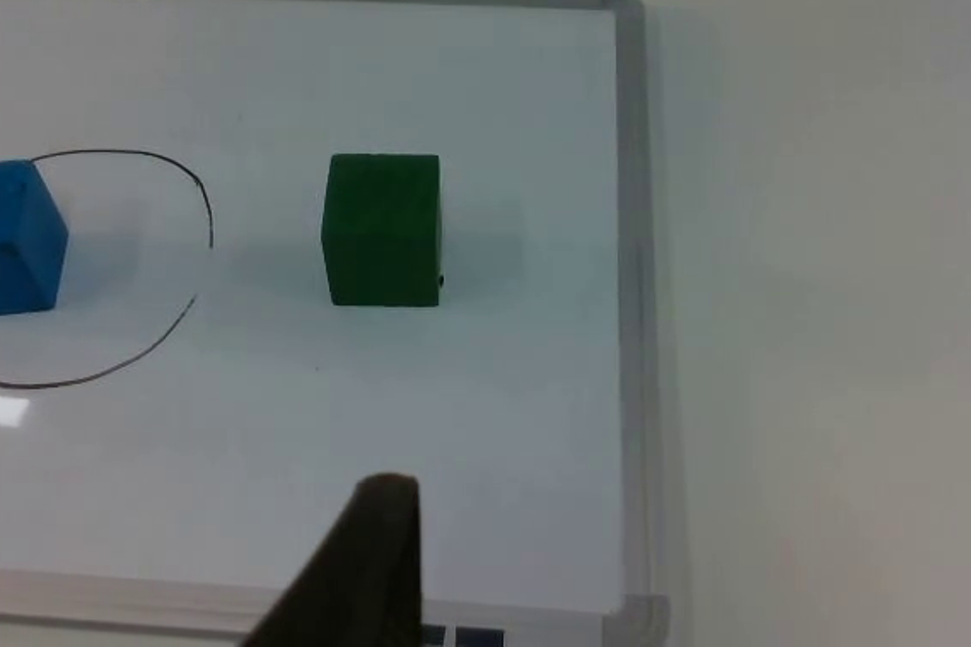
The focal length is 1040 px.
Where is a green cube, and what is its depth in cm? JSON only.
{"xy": [381, 215], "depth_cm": 43.8}
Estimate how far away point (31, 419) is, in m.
0.439
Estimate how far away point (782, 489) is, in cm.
41.4
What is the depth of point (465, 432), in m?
0.429
